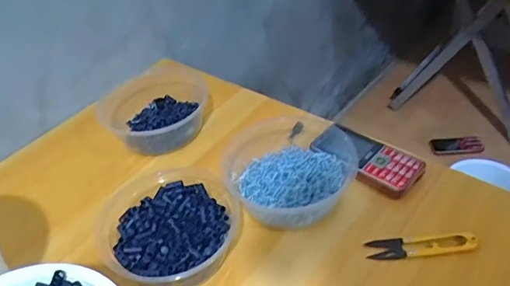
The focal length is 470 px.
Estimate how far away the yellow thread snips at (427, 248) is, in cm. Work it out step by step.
Endpoints: (365, 247), (476, 237)
Physical size ≈ 11.1 cm
Size in the image = √((476 − 365)² + (247 − 237)²) = 111 px
Depth = focal length × physical size / size in the image = 470 × 11.1 / 111 = 47.0 cm
